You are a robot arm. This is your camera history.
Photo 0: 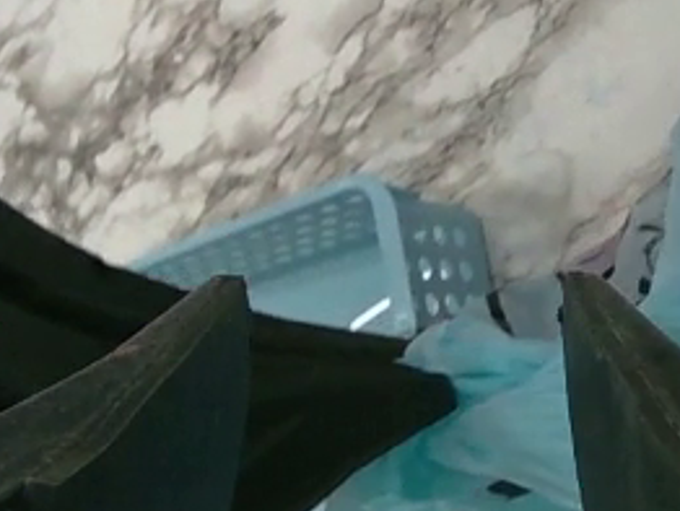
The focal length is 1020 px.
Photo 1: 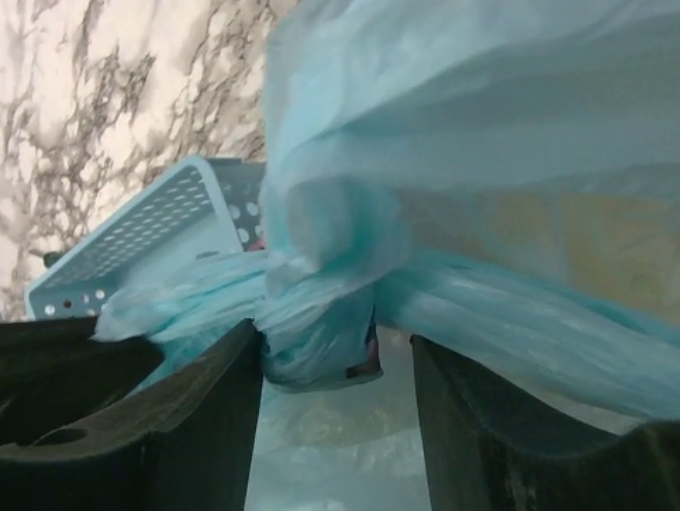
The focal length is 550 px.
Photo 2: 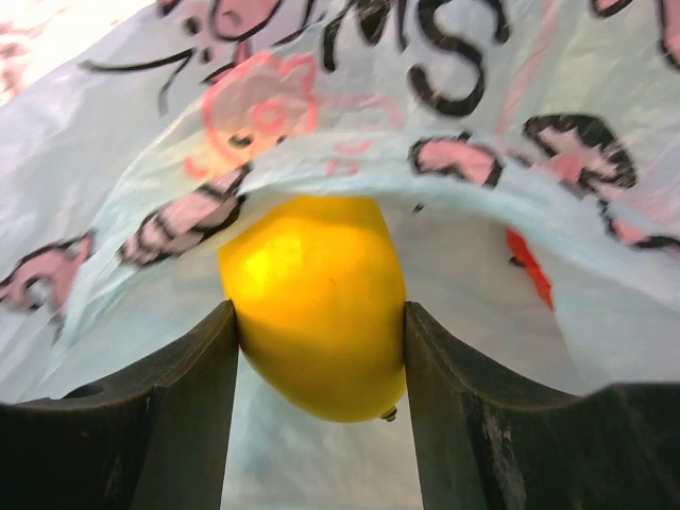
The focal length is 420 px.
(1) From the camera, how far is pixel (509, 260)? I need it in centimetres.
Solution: 23.6
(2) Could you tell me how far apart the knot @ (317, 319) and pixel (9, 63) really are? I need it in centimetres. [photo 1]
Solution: 66.5
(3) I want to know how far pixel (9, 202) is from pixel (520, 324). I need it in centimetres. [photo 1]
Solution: 74.8
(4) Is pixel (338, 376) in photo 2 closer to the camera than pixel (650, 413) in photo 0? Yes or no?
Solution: no
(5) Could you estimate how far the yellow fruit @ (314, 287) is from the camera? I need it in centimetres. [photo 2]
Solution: 12.2
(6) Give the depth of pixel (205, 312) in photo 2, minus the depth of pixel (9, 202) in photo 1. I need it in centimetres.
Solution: -48.8
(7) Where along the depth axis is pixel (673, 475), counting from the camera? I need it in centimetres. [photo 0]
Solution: 7.7
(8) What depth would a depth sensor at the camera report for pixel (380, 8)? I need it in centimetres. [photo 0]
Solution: 51.0
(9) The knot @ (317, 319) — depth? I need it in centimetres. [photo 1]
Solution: 12.8
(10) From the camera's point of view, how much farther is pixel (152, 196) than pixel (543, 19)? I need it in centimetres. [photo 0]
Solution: 19.0
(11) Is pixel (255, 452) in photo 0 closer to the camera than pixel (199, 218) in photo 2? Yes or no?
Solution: no
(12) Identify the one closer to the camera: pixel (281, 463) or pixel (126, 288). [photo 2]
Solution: pixel (126, 288)
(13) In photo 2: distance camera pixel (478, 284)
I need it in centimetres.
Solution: 24.1
